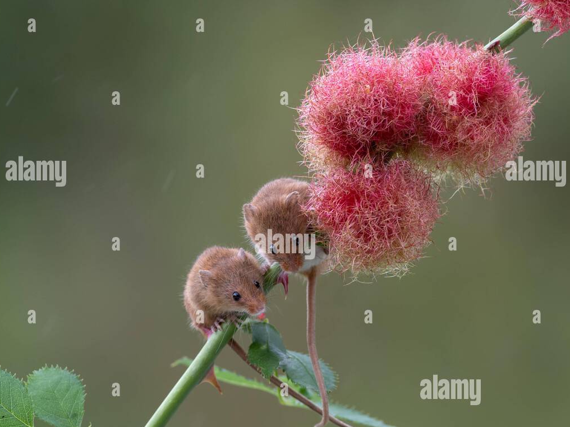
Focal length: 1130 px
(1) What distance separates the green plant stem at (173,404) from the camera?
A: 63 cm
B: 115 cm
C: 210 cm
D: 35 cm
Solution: D
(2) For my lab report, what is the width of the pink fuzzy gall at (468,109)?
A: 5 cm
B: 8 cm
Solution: A
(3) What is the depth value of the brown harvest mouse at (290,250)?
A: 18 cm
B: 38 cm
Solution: B
